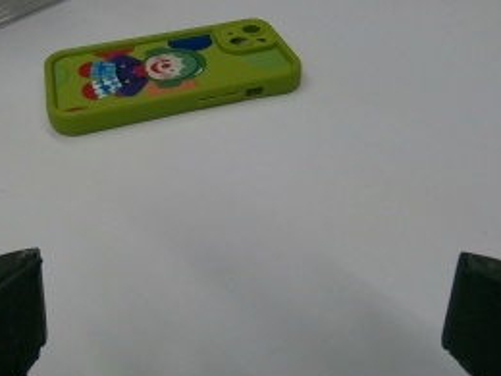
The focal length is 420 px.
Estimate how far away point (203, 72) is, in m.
0.251
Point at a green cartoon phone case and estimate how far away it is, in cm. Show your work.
Location: (122, 81)
Opposite edges: (47, 97), (289, 48)
Size in pixels = sqrt((289 - 47)**2 + (97 - 48)**2) = 247 px
Physical size ~ 14.8 cm
Depth = focal length * physical size / size in pixels = 420 * 14.8 / 247 = 25.2 cm
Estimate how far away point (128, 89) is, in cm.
24.3
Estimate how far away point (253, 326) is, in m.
0.159
